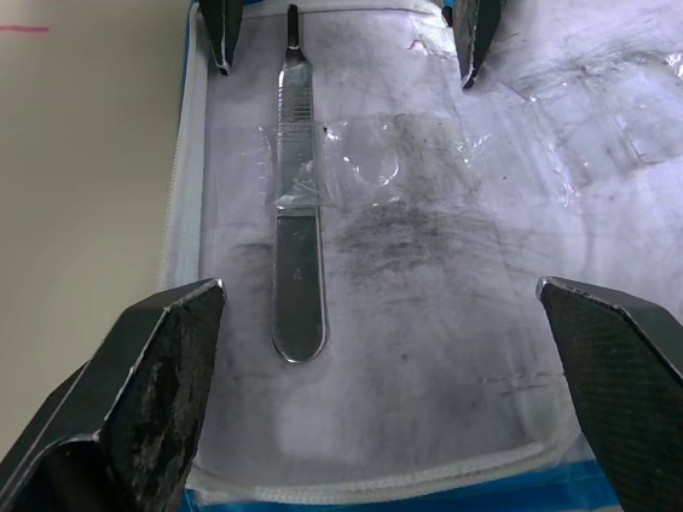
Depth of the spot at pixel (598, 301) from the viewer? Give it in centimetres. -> Around 7.8 cm.
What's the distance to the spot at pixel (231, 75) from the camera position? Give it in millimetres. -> Around 139 mm.
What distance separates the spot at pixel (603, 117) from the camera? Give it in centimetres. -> Around 12.9 cm.
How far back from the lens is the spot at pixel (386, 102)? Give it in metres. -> Around 0.133 m.
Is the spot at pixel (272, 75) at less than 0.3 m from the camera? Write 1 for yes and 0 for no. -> 1
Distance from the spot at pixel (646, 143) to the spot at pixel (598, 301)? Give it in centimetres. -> Around 6.9 cm.
